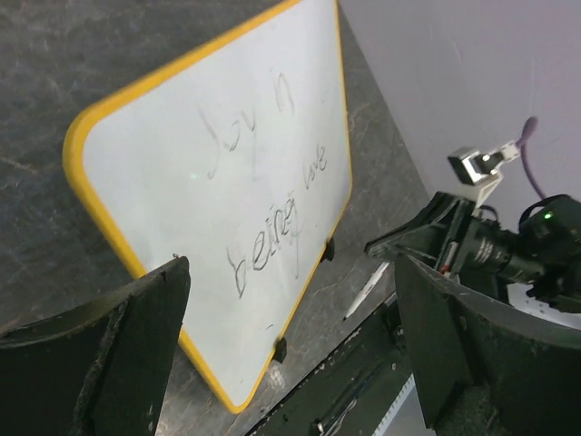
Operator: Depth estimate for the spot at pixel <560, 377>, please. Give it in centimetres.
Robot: Roughly 5.5 cm from the viewpoint.
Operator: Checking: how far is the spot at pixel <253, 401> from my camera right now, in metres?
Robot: It's about 0.356 m away.
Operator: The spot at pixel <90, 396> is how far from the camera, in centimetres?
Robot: It's roughly 7.7 cm from the lens.
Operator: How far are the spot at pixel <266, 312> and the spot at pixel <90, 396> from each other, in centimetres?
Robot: approx 25.9 cm
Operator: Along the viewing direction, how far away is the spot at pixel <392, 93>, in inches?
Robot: Roughly 32.4 in from the viewpoint.
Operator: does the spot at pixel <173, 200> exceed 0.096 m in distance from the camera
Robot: Yes
